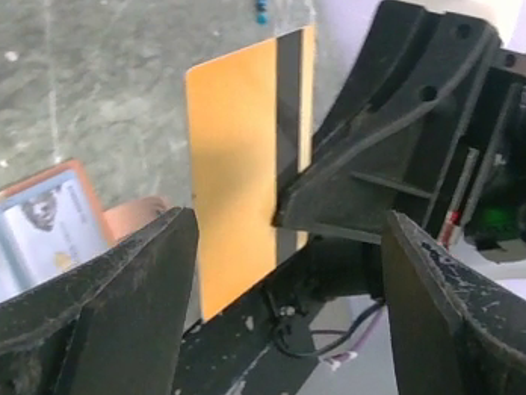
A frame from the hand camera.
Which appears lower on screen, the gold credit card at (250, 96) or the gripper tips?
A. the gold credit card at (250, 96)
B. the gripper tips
B. the gripper tips
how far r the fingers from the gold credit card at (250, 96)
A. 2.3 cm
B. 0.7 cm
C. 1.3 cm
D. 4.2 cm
D. 4.2 cm
